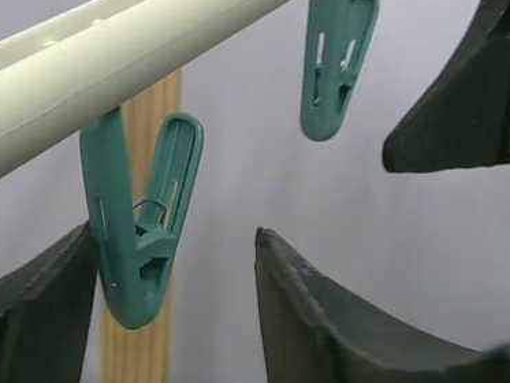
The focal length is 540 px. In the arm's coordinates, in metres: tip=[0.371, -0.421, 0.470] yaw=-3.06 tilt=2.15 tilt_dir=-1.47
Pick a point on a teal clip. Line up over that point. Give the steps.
Teal clip: at (342, 17)
Going straight down, the gripper lands at: (175, 238)
Error right in the image ≈ 0.055 m
Error up in the image ≈ 0.061 m
Image right, in the arm's axes = (cos(yaw), sin(yaw)) = (cos(-3.06), sin(-3.06)) = (-0.997, -0.082)
Image up, in the arm's axes = (-sin(yaw), cos(yaw)) = (0.082, -0.997)
Move = error right * image right + error up * image up = 0.055 * (-0.997, -0.082) + 0.061 * (0.082, -0.997) = (-0.050, -0.065) m
Target = tip + move = (0.371, -0.421) + (-0.050, -0.065) = (0.321, -0.486) m
Length of the move = sqrt((-0.050)^2 + (-0.065)^2) = 0.082 m
Lined up already (within 0.02 m)? 0.082 >= 0.02, so no
